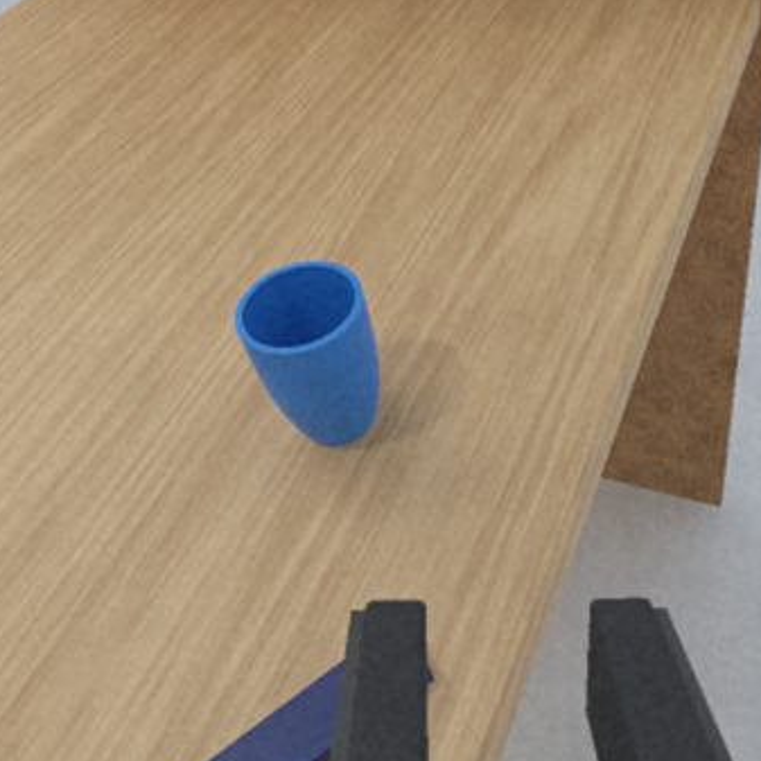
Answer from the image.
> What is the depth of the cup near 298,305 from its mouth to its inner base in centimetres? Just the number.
7.0
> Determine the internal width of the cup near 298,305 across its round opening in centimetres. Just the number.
4.9
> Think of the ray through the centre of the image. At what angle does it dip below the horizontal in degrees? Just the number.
47
